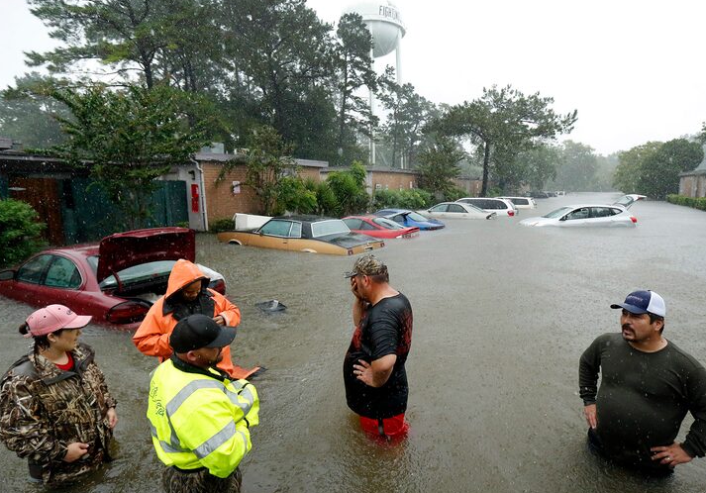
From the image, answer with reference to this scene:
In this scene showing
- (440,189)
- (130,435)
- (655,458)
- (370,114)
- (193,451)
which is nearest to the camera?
(193,451)

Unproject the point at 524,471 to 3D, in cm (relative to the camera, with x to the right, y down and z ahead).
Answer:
(123, 161, 291)

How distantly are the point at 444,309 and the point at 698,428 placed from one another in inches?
181

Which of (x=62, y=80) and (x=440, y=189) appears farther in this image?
(x=440, y=189)

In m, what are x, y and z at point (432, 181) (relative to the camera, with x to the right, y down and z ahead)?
(6.05, -4.92, 31.86)

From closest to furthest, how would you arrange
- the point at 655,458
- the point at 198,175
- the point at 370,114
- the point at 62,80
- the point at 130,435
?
1. the point at 655,458
2. the point at 130,435
3. the point at 198,175
4. the point at 62,80
5. the point at 370,114

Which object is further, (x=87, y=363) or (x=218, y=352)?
(x=87, y=363)

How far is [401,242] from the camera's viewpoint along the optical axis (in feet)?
44.9

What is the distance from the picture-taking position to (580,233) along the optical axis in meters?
15.8

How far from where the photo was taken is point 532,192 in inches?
2737

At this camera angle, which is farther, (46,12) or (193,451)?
(46,12)

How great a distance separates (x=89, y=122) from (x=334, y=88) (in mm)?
29211

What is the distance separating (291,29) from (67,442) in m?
33.8

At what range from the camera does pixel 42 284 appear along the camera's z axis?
5667 mm

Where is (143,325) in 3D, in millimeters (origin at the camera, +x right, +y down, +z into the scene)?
(-1505, 566, 2974)

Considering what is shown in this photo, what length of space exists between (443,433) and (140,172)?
10463 millimetres

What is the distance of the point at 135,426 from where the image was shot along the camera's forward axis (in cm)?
354

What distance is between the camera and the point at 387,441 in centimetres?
317

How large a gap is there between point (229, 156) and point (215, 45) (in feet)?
42.6

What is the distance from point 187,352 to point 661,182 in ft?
217

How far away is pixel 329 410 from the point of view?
377 centimetres

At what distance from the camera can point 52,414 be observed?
238cm

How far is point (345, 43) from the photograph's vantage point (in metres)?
35.9
